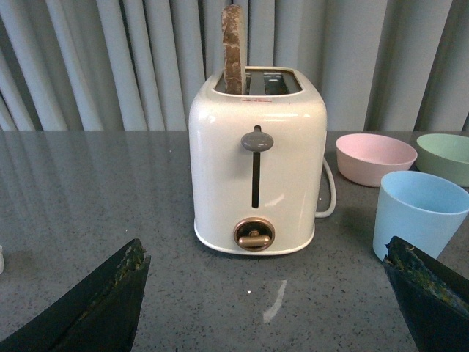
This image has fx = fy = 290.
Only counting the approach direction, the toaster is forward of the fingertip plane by 12.4 cm.
